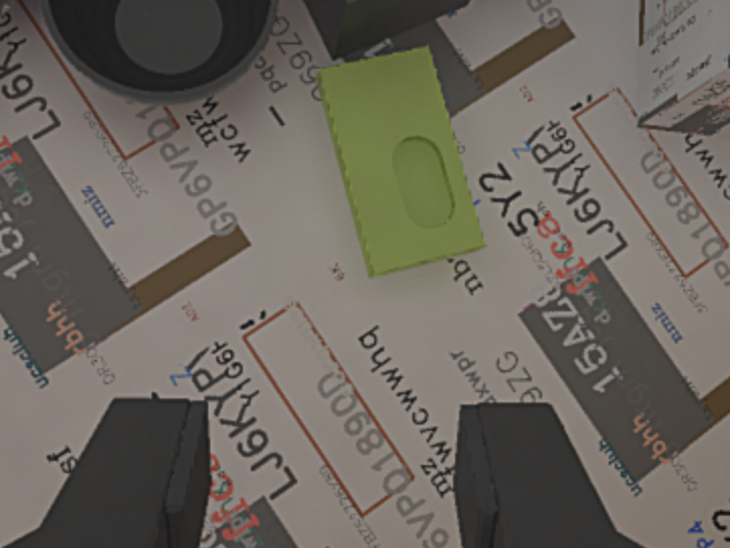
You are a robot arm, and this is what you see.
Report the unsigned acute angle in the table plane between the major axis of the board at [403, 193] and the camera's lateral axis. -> approximately 75 degrees
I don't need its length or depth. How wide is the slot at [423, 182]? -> approximately 2 cm
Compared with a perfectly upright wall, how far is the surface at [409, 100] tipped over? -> approximately 90 degrees
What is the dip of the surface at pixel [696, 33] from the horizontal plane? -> approximately 90 degrees
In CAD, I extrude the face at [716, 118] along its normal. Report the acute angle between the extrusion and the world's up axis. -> approximately 90 degrees
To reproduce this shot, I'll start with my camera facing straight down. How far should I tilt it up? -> approximately 10 degrees
